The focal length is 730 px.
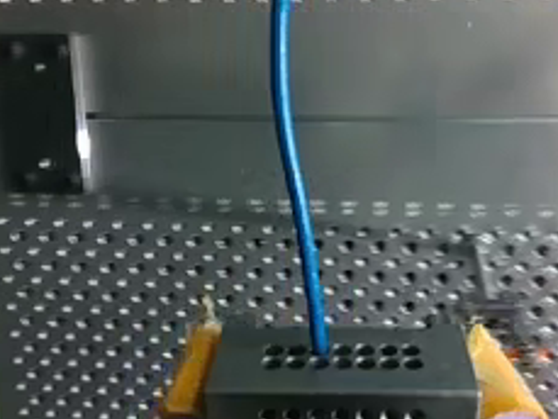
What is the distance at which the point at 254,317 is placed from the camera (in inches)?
19.11

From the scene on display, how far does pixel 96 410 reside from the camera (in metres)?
0.524

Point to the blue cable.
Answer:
[291, 142]

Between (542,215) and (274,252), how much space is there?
16.8 centimetres

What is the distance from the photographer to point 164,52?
1.494 feet

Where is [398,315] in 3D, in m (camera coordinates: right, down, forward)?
(0.077, 0.069, 0.467)

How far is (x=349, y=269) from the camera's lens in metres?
0.465

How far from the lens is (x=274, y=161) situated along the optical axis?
18.03 inches

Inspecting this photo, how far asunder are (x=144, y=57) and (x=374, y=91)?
0.462 feet

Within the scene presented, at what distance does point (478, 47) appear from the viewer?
1.377 ft

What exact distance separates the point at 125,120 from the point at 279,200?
0.108m

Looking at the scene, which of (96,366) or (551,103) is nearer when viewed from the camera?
(551,103)

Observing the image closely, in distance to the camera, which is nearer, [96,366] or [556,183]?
[556,183]

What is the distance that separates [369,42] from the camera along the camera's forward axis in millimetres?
431

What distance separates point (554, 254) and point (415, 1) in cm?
17.3

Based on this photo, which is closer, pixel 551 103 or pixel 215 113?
pixel 551 103

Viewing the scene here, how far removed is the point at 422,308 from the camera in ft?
1.516

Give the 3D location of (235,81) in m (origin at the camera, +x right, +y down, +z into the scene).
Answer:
(-0.026, -0.077, 0.451)

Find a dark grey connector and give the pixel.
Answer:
(337,386)
